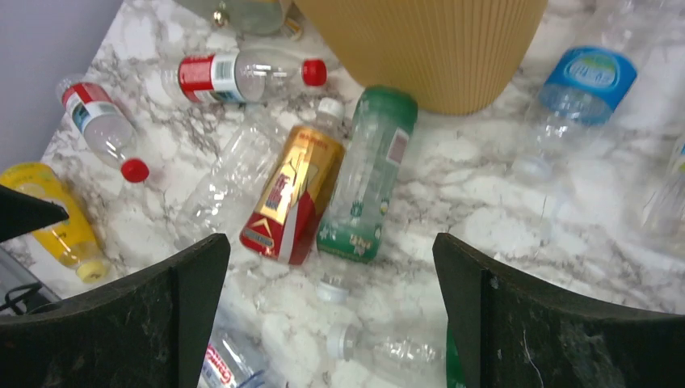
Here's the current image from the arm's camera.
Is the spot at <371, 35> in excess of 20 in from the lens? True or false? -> False.
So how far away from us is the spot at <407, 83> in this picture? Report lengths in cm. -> 32.8 cm.
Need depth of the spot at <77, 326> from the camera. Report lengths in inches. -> 2.5 in.
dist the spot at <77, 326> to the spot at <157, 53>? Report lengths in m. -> 0.617 m.
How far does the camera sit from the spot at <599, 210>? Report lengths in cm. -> 31.7 cm.
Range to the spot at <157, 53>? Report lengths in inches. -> 22.2 in.
